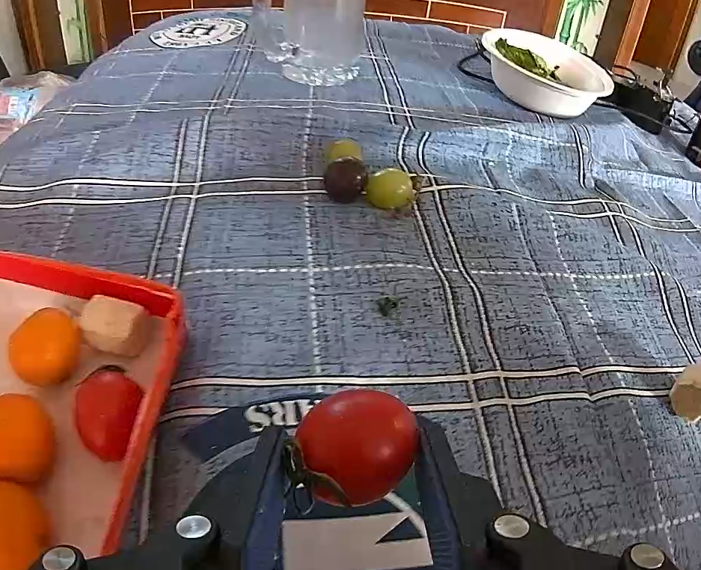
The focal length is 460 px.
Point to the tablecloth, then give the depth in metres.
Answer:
(562, 277), 0.255 metres

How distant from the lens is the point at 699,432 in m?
0.186

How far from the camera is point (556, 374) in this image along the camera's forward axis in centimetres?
20.3

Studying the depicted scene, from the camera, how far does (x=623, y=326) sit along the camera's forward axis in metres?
0.233

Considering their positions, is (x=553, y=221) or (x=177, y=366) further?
(x=553, y=221)

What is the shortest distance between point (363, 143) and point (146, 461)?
0.806 ft

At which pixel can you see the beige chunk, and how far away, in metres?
(692, 393), 0.182 metres

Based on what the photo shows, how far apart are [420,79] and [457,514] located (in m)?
0.453

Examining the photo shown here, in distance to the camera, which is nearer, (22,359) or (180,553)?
(180,553)

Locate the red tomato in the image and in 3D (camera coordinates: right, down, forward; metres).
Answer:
[357,446], at (0.002, 0.036, 0.100)

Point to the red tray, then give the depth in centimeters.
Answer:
[23, 271], 18.8 centimeters

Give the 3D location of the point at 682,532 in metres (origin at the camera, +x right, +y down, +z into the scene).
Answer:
(0.153, 0.109, 0.146)

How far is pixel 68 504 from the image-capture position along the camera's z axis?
13.4 centimetres

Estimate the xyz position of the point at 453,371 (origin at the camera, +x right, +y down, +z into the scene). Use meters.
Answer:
(0.047, 0.039, 0.203)

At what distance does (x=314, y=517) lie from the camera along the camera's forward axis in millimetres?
152

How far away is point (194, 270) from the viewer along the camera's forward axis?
23.1cm

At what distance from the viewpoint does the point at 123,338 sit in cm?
17.4

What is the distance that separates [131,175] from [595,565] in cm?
31.0

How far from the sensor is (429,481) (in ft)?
0.303

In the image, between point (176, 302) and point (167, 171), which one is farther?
point (167, 171)

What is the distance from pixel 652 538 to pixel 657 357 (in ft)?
0.361
